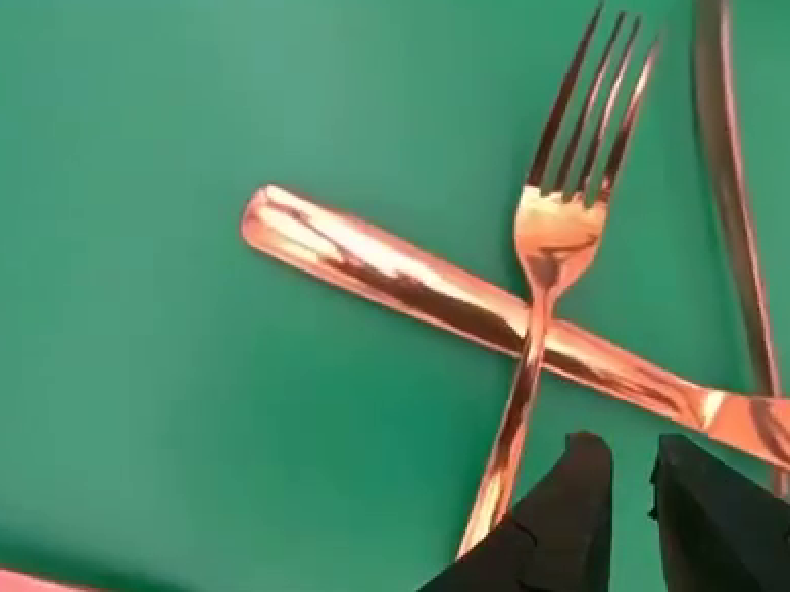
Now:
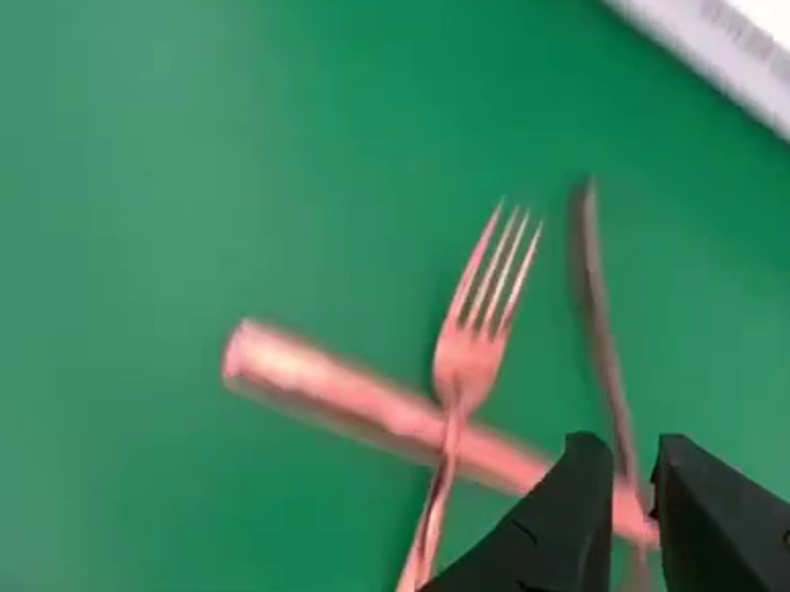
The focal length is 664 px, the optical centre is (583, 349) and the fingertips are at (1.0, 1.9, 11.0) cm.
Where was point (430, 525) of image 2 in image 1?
[513, 442]
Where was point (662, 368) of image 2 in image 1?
out of view
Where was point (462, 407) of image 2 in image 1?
[549, 291]
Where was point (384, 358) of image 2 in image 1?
[454, 223]
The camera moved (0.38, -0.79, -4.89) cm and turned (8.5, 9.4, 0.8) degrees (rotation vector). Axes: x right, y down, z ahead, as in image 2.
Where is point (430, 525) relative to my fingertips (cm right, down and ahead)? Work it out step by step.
In image 1: (513, 442)
Lens distortion: small
Corrected for the turn = (513, 442) rotated by (-8.5, -9.4, -0.8) degrees = (397, 552)
Parallax in x = 397 - 430 = -33 px
Pixels from centre = 397 - 583 = -186 px
Depth = (focal length * move right - pixels from centre * move ahead) / parallax = (664 * 0.38 - (-186) * (-4.89)) / (-33) = (252.32 - 909.54) / (-33) = -657.22 / (-33) = 19.9 cm
Right of the camera = (x - centre x) * depth / focal length = (430 - 583) * 19.9 / 664 = -4.6 cm
Down from the camera = (y - centre y) * depth / focal length = (525 - 349) * 19.9 / 664 = 5.3 cm
From the fingertips = (right, down, depth) - fingertips = (-4.6, 5.3, 19.9) - (1.0, 1.9, 11.0) = (-5.6, 3.4, 8.9) cm
Between the fingers? no
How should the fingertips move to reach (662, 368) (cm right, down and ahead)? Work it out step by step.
In image 1: out of view, so can't triangulate
Depth ~ 24.1 cm
Right of the camera = (x - centre x) * depth / focal length = (662 - 583) * 24.1 / 664 = 2.9 cm
Down from the camera = (y - centre y) * depth / focal length = (368 - 349) * 24.1 / 664 = 0.7 cm
From the fingertips = (right, down, depth) - fingertips = (2.9, 0.7, 24.1) - (1.0, 1.9, 11.0) = (1.9, -1.2, 13.1) cm
Between the fingers? no
